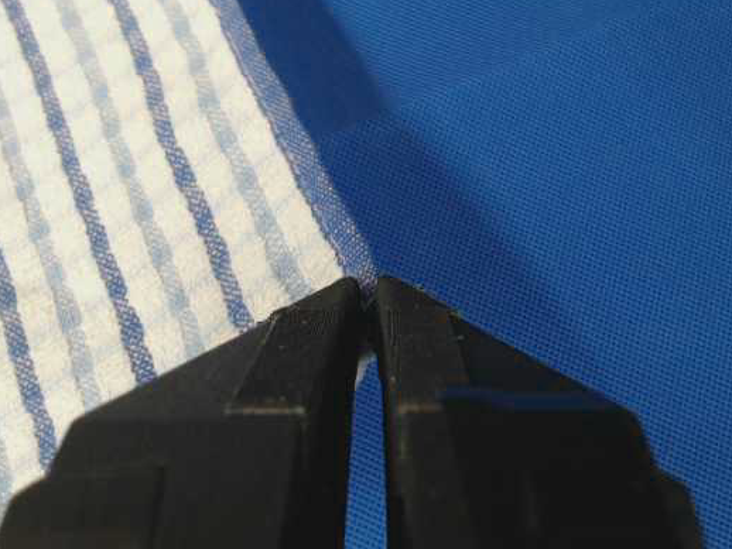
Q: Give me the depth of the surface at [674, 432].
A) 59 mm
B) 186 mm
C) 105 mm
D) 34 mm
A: B) 186 mm
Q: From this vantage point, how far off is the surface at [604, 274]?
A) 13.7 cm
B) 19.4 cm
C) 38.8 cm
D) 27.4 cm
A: B) 19.4 cm
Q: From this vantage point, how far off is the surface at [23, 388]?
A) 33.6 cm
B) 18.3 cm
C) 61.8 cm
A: B) 18.3 cm
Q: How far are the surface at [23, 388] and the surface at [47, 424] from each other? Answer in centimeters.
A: 0.9 cm
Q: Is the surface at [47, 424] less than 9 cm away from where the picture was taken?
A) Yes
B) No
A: B) No
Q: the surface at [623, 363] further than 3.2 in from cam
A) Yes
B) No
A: A) Yes
